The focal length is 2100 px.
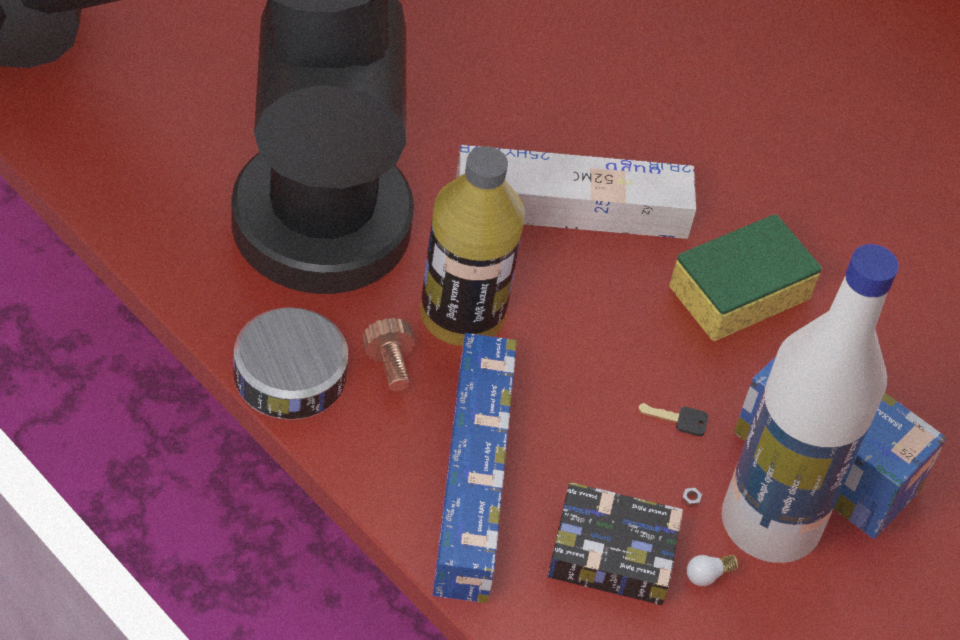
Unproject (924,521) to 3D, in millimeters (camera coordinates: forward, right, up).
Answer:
(1572, 333, -151)

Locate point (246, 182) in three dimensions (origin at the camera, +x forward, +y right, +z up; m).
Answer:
(1.660, -0.185, 0.109)

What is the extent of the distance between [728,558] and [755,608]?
4.0 cm

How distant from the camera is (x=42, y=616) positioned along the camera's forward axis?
40.33 inches

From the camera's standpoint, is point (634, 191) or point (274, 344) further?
point (634, 191)

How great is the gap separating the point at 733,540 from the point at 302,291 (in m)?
0.385

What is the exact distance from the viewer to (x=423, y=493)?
1.540 m

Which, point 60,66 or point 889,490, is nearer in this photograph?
point 889,490

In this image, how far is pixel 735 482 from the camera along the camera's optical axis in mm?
1516

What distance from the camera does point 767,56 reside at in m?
1.862

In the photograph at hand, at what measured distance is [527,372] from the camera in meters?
1.618

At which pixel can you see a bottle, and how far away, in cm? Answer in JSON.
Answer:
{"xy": [812, 419], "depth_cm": 139.8}

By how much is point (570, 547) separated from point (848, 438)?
21.6 centimetres

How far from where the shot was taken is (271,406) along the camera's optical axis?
5.092 ft

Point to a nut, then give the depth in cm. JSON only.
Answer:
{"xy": [691, 493], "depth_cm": 156.2}

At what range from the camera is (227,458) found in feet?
7.855

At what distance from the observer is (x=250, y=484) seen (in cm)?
237.6

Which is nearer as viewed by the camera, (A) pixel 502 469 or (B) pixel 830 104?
(A) pixel 502 469

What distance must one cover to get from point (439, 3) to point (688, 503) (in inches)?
21.65
